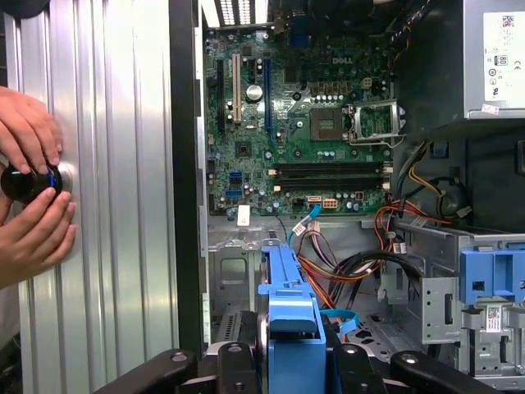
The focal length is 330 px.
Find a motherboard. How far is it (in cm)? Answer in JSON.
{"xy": [301, 112], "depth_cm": 42.5}
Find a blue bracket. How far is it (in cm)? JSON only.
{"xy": [296, 356], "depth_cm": 11.3}
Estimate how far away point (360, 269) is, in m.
0.392
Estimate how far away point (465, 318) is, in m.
0.289
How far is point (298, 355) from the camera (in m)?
0.113
